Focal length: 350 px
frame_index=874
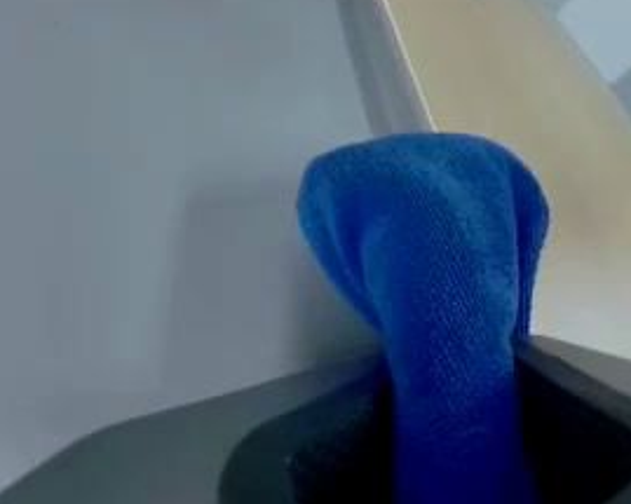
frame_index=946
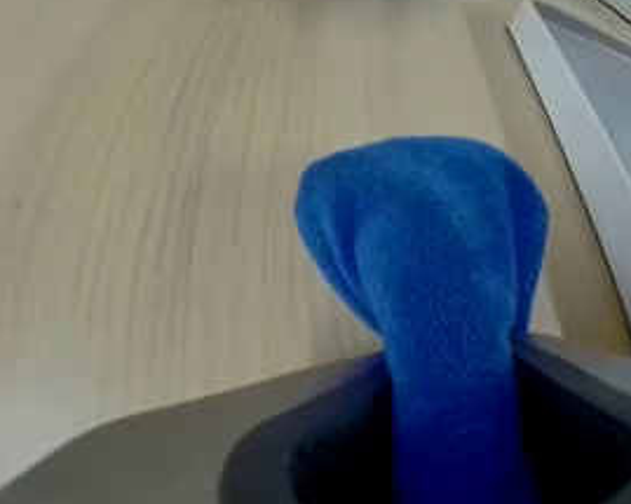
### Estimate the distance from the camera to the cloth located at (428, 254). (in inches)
3.4 inches

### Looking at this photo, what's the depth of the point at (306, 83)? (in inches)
6.3 inches

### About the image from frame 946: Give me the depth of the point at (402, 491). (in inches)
3.3 inches

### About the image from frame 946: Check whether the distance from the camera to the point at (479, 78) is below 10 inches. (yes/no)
Yes

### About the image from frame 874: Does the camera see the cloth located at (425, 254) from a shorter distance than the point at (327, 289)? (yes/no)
Yes

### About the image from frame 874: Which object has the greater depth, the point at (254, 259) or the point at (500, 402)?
The point at (254, 259)

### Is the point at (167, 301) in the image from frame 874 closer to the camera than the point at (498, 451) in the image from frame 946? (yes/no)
No

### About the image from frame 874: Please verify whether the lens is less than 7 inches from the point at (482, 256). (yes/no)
Yes

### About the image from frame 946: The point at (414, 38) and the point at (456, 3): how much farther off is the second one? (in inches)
1.4 inches

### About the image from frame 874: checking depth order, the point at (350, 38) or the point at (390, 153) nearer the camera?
The point at (390, 153)

